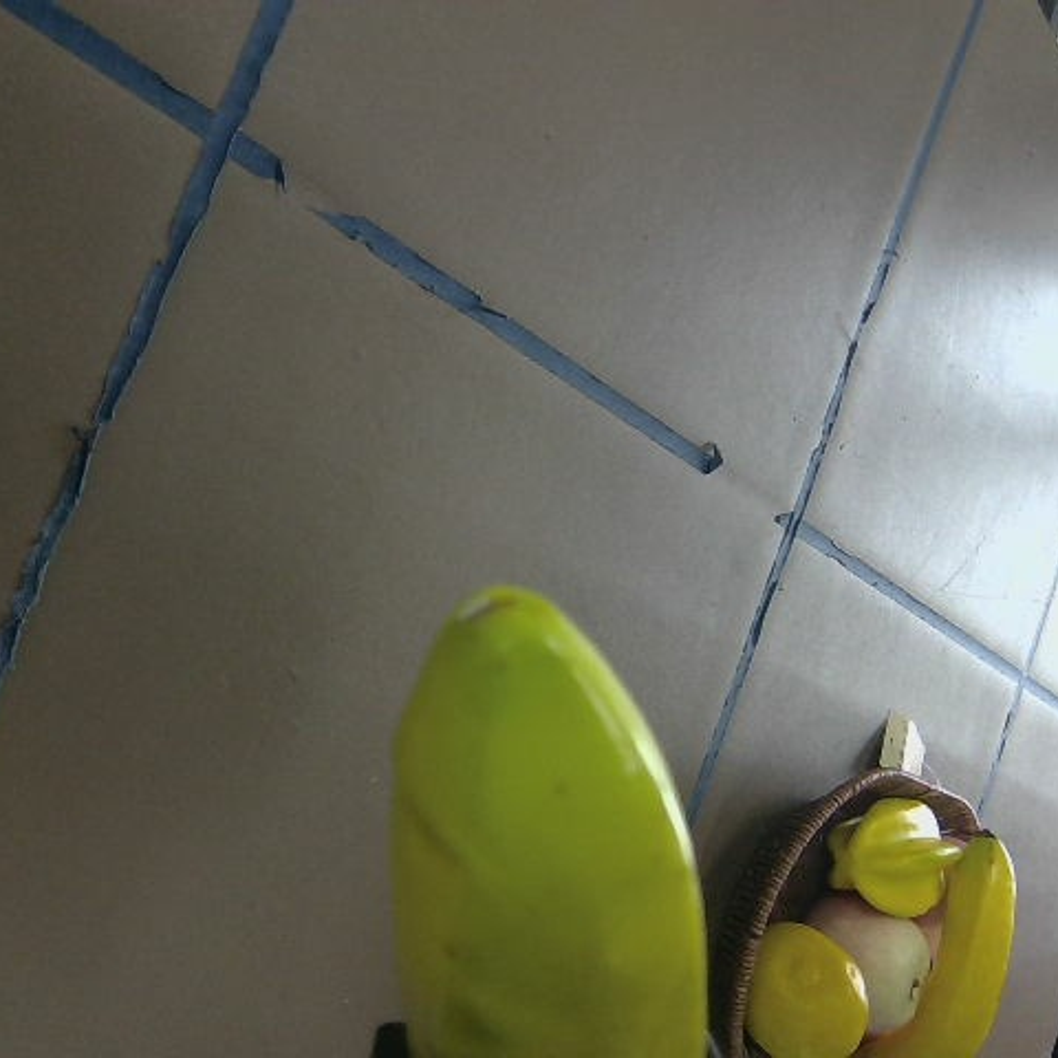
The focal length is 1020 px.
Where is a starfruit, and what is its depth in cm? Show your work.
Location: (891, 854)
Edge pixels: (838, 826), (943, 877)
Span in the image = sqrt((943 - 838)**2 + (877 - 826)**2) = 117 px
True span ~ 7.6 cm
Distance from the camera = focal length * true span / span in the image = 1020 * 7.6 / 117 = 66.3 cm
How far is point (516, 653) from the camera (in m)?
0.143
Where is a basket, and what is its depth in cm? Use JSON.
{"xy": [783, 880], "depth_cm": 58.2}
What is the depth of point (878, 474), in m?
0.651
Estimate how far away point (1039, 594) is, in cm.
85.4
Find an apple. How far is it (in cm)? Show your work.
Location: (891, 948)
Edge pixels: (848, 896), (913, 1014)
Span in the image = sqrt((913 - 848)**2 + (1014 - 896)**2) = 135 px
True span ~ 8.1 cm
Distance from the camera = focal length * true span / span in the image = 1020 * 8.1 / 135 = 61.2 cm
